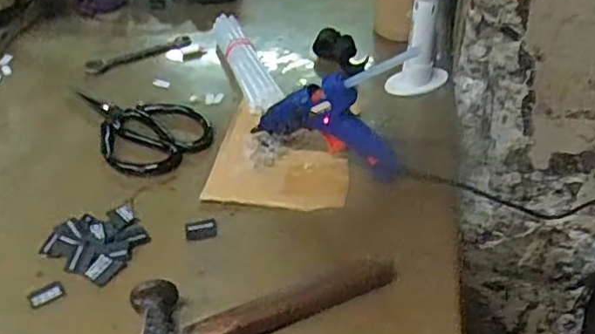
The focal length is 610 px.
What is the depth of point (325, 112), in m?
0.520
